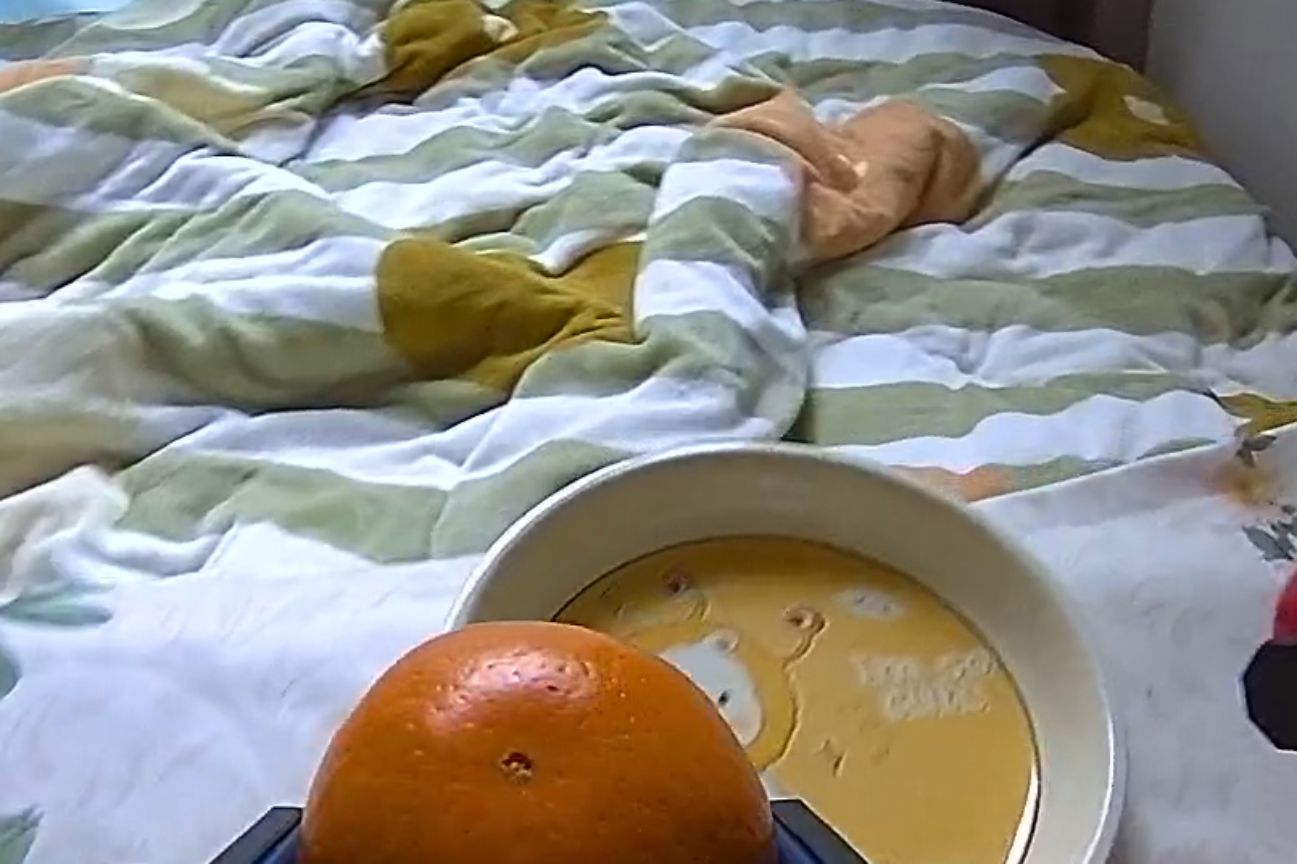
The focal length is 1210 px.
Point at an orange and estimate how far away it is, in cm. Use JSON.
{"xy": [534, 853], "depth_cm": 11.8}
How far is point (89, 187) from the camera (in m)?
0.84
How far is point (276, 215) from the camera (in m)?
0.80
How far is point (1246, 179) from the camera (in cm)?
109.9
